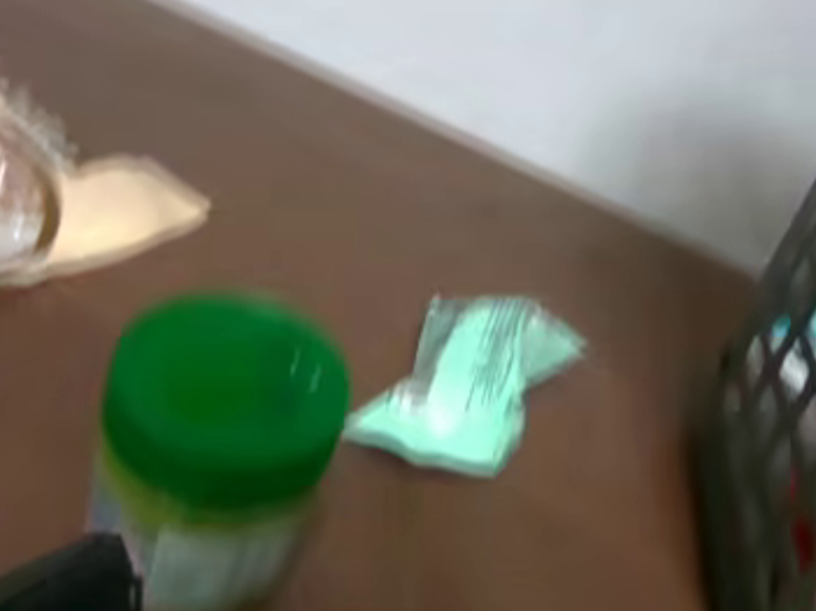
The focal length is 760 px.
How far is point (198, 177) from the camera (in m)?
0.425
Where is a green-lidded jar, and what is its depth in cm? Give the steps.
Location: (226, 386)
Edge pixels: (104, 441), (319, 477)
Size in the image = sqrt((319 - 104)^2 + (477 - 441)^2) = 218 px
True size: about 5.7 cm
Distance from the camera = focal length * true size / size in the image = 760 * 5.7 / 218 = 19.9 cm
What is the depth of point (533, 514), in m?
0.330
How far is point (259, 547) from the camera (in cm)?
21.8
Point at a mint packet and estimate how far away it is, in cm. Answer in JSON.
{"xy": [496, 344], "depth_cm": 32.5}
